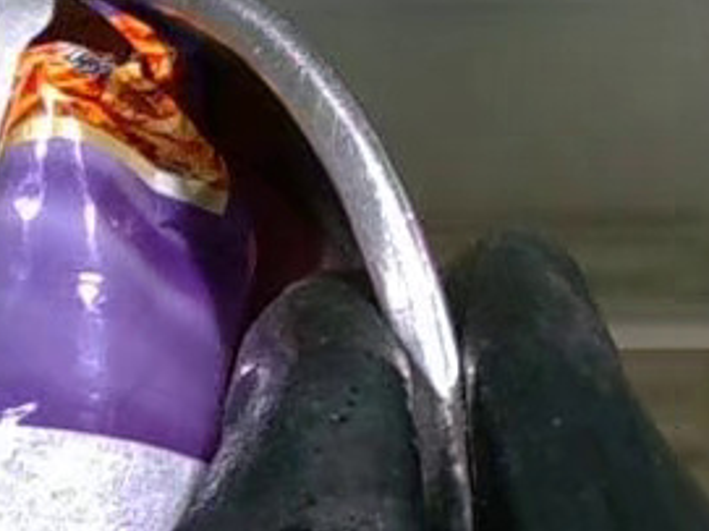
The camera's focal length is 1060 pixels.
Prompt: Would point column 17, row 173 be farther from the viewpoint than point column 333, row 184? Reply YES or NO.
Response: YES

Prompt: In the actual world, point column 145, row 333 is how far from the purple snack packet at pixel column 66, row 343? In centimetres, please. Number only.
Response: 0.8

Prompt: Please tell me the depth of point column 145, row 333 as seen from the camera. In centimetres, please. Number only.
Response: 11.1

